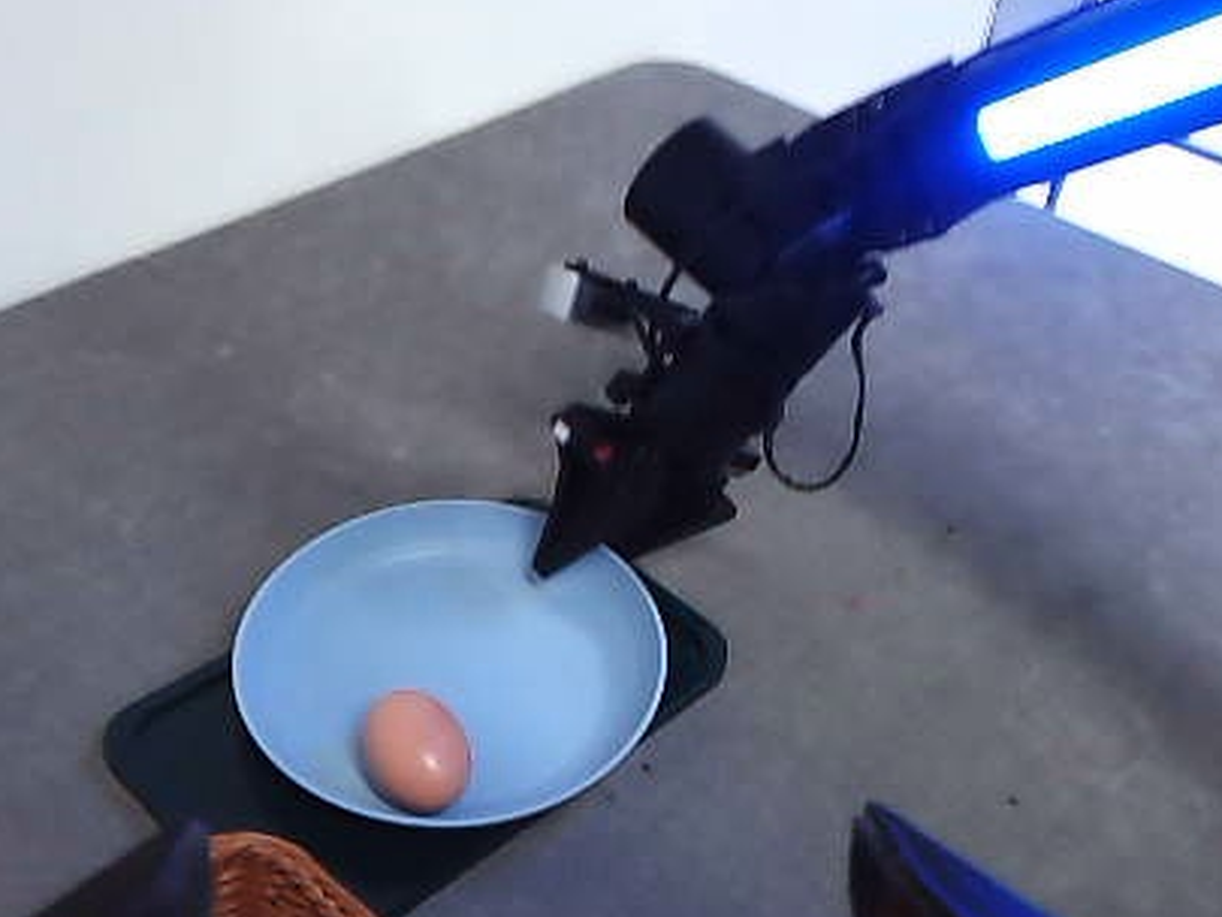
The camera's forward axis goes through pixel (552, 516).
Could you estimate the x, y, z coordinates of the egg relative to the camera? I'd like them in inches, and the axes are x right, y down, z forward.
(-2.3, 3.9, 23.3)
